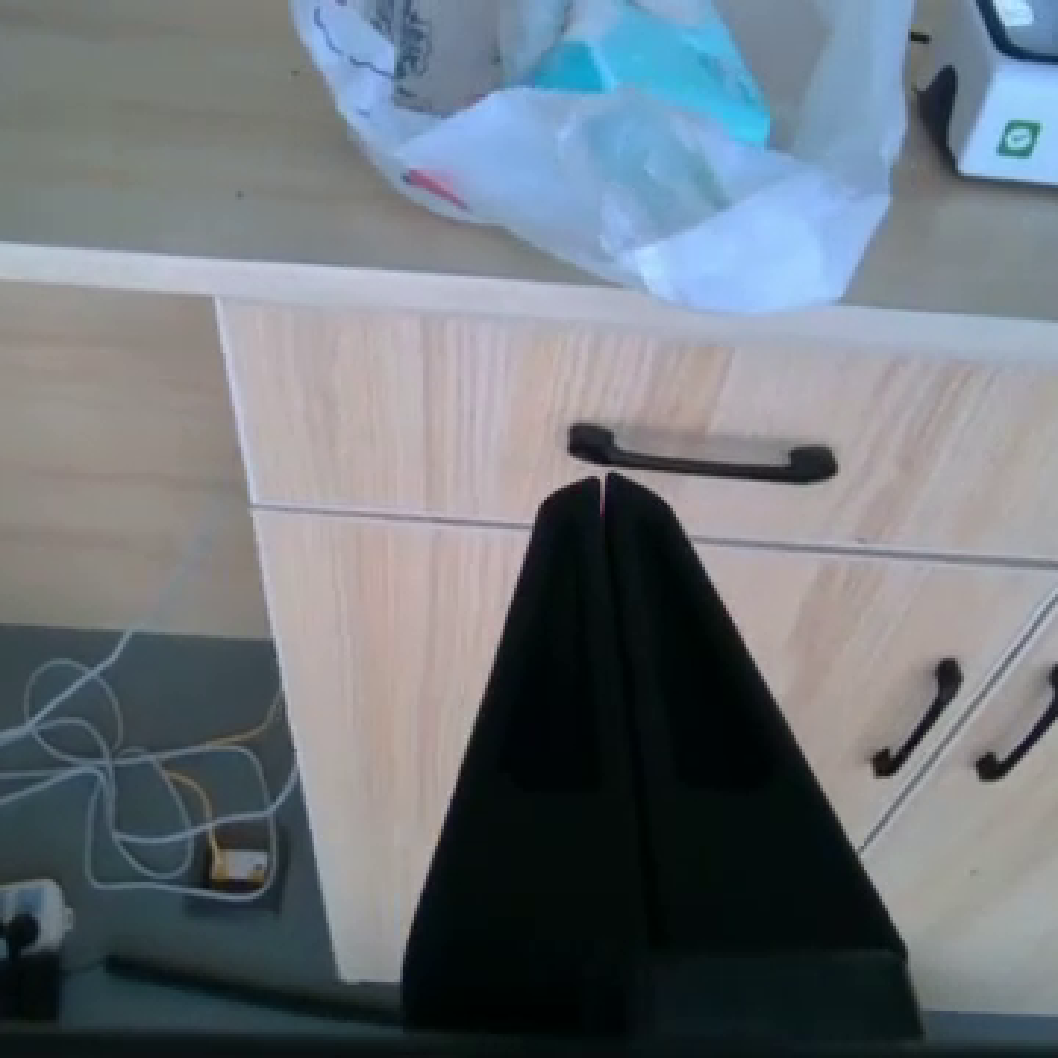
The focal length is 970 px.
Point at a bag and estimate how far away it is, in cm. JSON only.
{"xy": [595, 148], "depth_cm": 32.0}
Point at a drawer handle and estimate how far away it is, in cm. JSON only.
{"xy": [703, 456], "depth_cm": 48.0}
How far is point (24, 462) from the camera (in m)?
1.165
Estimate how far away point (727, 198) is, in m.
0.330
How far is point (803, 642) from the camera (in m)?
0.558
